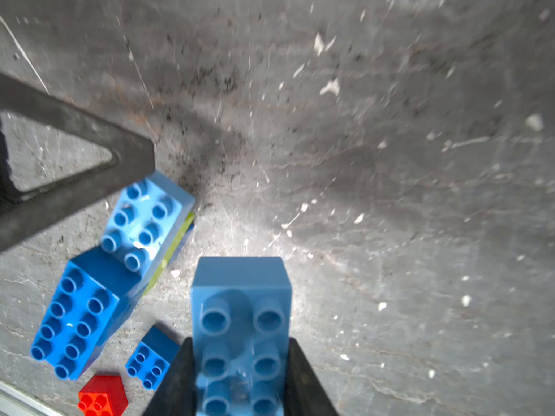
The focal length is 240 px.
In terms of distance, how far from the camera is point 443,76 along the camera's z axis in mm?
156

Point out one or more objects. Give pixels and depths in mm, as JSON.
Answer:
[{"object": "red square brick", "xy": [104, 403], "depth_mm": 195}, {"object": "separate light blue long brick", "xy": [240, 312], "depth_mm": 77}, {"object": "small blue square brick", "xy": [152, 357], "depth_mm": 183}]

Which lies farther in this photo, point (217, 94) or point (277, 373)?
point (217, 94)

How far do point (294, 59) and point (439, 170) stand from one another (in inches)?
4.38

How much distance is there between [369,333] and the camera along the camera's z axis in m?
0.190

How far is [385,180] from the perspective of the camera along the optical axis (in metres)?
0.168

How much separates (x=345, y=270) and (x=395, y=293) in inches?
1.47

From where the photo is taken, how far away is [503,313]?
18.2 centimetres

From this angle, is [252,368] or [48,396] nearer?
[252,368]

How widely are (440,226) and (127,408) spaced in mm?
310

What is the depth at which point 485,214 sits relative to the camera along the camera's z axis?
0.170 meters

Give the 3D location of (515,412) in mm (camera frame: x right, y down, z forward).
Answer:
(165, 134, 195)

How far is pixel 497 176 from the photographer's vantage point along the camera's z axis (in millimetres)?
166

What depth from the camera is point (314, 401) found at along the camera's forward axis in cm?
6.5

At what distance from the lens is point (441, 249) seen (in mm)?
176

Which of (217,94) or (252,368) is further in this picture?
(217,94)

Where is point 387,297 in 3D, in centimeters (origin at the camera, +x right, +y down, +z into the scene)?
(7.6, 5.9, 18.4)

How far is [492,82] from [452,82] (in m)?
0.020
